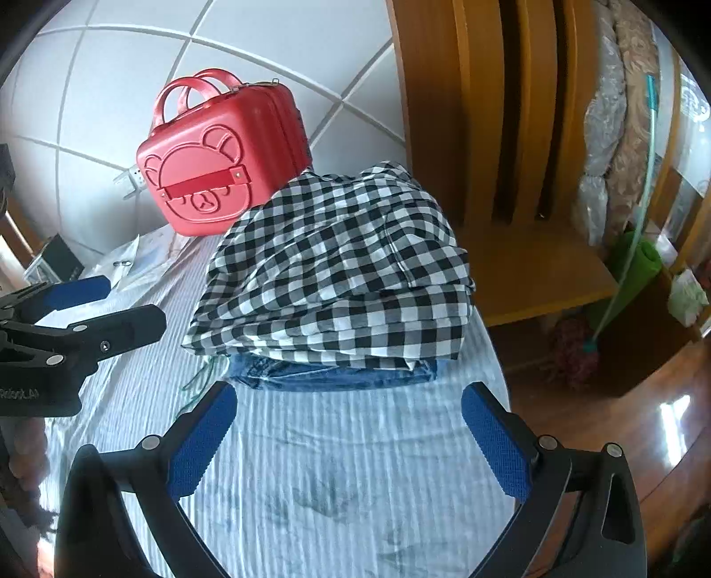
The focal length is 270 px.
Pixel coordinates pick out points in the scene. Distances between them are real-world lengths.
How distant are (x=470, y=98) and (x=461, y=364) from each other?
0.50m

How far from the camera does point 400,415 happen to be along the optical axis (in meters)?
0.24

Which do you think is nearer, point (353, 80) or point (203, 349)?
point (203, 349)

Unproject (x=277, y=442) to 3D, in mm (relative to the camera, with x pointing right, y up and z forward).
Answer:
(-73, -147, 249)

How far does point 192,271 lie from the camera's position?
44.4 cm

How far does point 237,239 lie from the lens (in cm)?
23.6

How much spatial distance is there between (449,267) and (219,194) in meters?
0.38

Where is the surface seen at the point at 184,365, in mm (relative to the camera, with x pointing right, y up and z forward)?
(-226, -92, 322)

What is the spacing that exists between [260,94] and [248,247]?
0.22 metres

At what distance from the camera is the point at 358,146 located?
60.3cm

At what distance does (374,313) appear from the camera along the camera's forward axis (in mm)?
172

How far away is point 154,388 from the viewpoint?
0.995ft

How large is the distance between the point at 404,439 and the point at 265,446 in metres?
0.14

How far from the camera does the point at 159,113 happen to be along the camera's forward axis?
10.98 inches

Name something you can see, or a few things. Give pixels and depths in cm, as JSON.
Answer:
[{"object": "bed", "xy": [337, 466], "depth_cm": 22.6}]

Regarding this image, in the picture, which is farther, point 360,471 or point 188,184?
point 188,184

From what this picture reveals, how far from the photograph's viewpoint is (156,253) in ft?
1.67

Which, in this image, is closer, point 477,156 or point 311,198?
point 311,198
